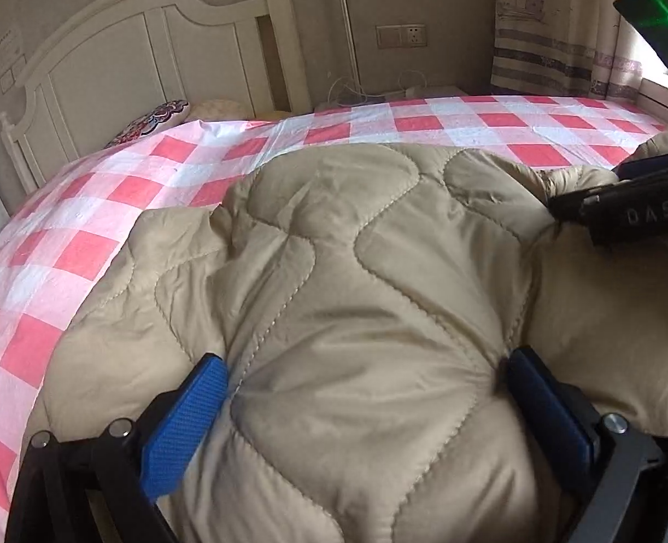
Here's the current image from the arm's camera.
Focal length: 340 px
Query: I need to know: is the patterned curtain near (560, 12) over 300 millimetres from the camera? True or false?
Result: true
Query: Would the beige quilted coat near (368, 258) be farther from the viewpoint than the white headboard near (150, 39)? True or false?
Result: false
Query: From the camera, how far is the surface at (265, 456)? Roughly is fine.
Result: It's about 9 centimetres away.
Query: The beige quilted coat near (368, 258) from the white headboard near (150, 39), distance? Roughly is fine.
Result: Roughly 128 centimetres in a straight line.
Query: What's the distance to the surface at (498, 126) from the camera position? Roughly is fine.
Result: I'd say 36 centimetres.
